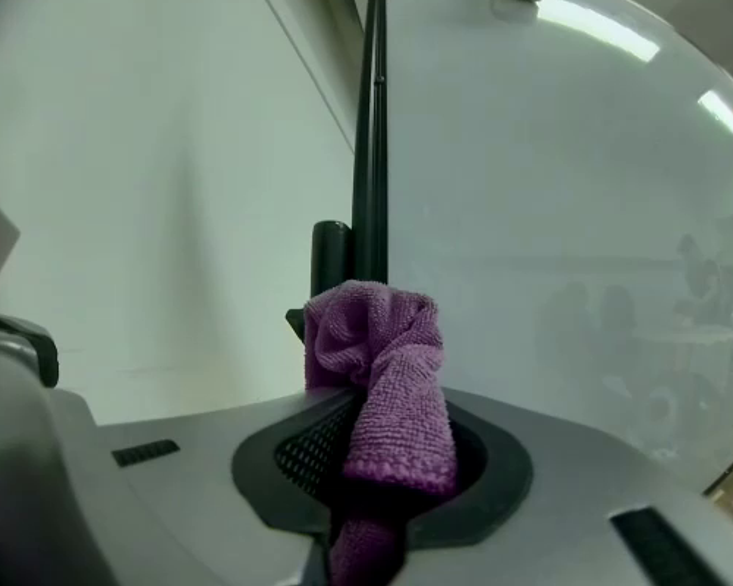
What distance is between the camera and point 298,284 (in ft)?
2.776

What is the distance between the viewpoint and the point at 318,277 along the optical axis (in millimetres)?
125

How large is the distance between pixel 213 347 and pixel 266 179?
51.5 cm

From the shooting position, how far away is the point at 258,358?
62.2 centimetres

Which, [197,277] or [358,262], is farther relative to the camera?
[197,277]

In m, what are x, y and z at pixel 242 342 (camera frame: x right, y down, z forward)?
(-0.338, 0.135, 0.566)

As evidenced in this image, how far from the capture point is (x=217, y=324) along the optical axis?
49.1 cm

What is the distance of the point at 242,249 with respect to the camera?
56.7 centimetres

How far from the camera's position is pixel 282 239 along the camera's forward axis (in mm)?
738

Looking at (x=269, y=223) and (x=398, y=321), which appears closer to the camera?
(x=398, y=321)

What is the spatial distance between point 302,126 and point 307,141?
0.215 ft

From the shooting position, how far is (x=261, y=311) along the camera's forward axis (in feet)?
2.119

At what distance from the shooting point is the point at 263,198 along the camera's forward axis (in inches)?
24.73

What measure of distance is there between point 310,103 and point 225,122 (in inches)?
22.56

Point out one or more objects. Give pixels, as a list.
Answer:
- cloth (380, 358)

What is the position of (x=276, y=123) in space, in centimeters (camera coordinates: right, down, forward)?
(-32.8, -58.4, 63.1)

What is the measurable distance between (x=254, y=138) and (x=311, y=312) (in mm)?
717

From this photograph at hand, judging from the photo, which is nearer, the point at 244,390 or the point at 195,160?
the point at 195,160
